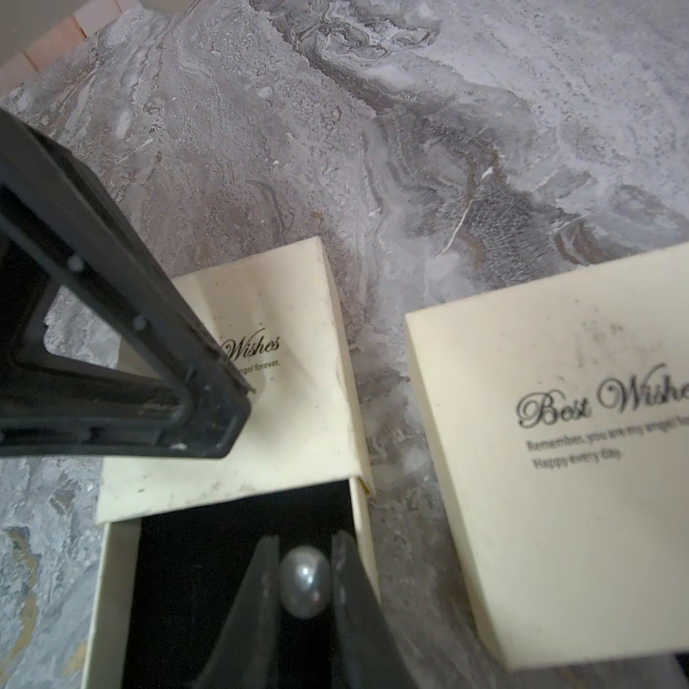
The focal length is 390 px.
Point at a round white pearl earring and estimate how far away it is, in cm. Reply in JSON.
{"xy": [303, 581], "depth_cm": 7.7}
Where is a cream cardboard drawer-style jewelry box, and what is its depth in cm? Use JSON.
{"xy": [286, 369], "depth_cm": 11.7}
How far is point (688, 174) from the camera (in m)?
0.15
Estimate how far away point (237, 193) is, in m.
0.22
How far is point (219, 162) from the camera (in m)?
0.23
